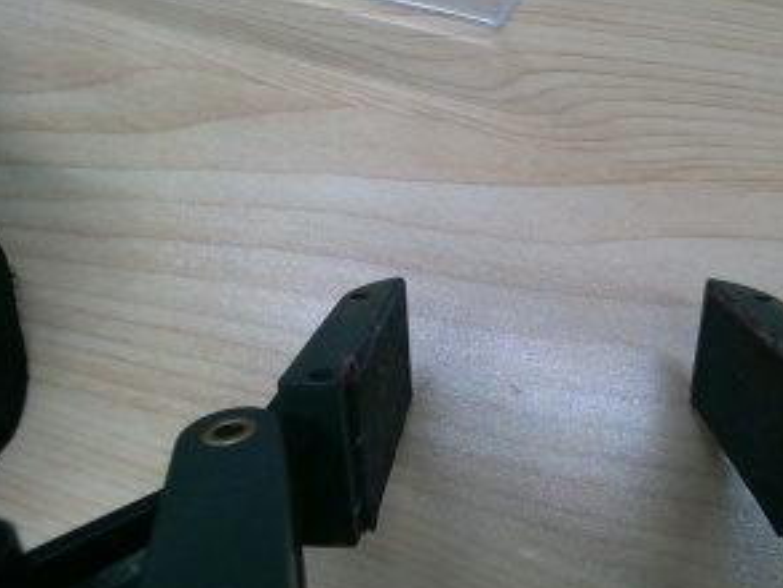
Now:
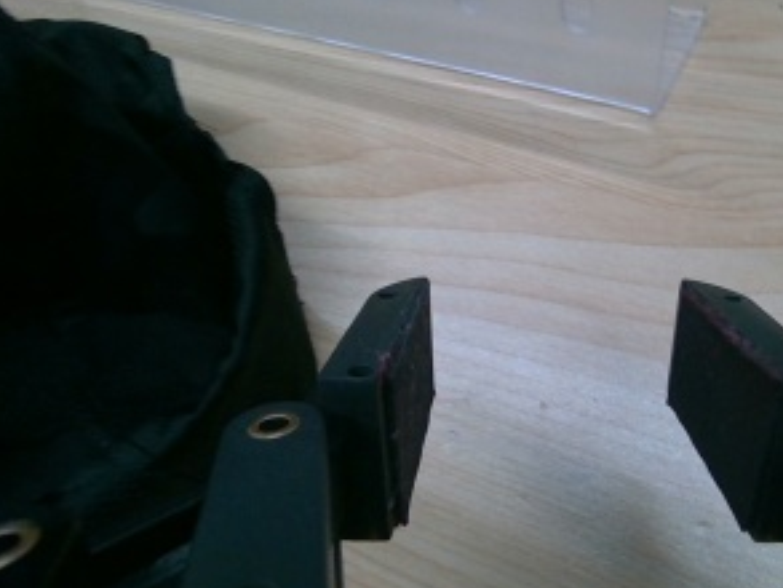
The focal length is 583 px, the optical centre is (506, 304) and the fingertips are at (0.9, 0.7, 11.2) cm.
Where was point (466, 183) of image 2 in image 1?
[259, 111]
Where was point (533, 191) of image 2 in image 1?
[344, 120]
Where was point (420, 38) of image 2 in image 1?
out of view
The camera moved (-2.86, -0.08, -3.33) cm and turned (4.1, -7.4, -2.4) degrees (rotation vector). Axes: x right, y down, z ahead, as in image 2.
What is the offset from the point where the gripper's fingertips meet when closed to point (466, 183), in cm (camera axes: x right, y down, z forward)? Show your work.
Match in image 1: (259, 111)
Lens distortion: small
With the camera's turn undone = (259, 111) rotated by (-4.1, 7.4, 2.4) degrees = (354, 156)
Disparity in x = 354 - 466 = -112 px
Pixels from centre = 354 - 506 = -152 px
Depth = (focal length * move right - pixels from centre * move ahead) / disparity = (583 * (-2.86) - (-152) * (-3.33)) / (-112) = (-1667.38 - 506.16) / (-112) = -2173.54 / (-112) = 19.4 cm
Right of the camera = (x - centre x) * depth / focal length = (466 - 506) * 19.4 / 583 = -1.3 cm
Down from the camera = (y - centre y) * depth / focal length = (183 - 304) * 19.4 / 583 = -4.0 cm
From the fingertips = (right, down, depth) - fingertips = (-1.3, -4.0, 19.4) - (0.9, 0.7, 11.2) = (-2.2, -4.7, 8.2) cm
Would closing now pinch that exact spot? no
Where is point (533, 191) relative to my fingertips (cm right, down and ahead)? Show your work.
Match in image 1: (344, 120)
Lens distortion: small
With the camera's turn undone = (344, 120) rotated by (-4.1, 7.4, 2.4) degrees = (432, 164)
Disparity in x = 432 - 533 = -101 px
Pixels from centre = 432 - 506 = -74 px
Depth = (focal length * move right - pixels from centre * move ahead) / disparity = (583 * (-2.86) - (-74) * (-3.33)) / (-101) = (-1667.38 - 246.42) / (-101) = -1913.8 / (-101) = 18.9 cm
Right of the camera = (x - centre x) * depth / focal length = (533 - 506) * 18.9 / 583 = 0.9 cm
Down from the camera = (y - centre y) * depth / focal length = (191 - 304) * 18.9 / 583 = -3.7 cm
From the fingertips = (right, down, depth) - fingertips = (0.9, -3.7, 18.9) - (0.9, 0.7, 11.2) = (0.0, -4.4, 7.7) cm
Would closing now pinch that exact spot? no
